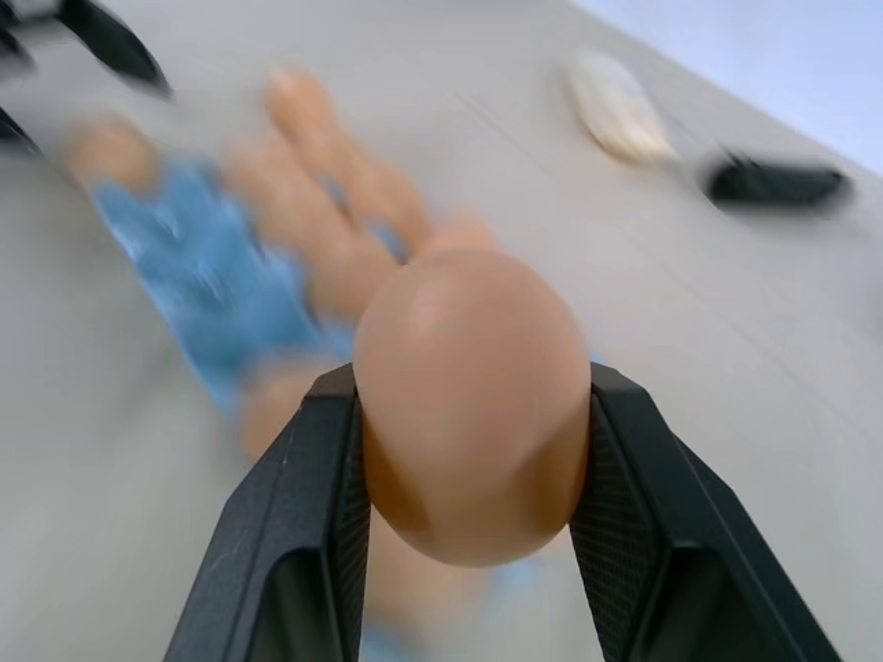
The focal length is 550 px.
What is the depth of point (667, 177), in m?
0.435
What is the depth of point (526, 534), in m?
0.074
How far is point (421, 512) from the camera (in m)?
0.074
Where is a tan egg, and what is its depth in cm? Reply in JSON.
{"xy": [471, 364], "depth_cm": 7.2}
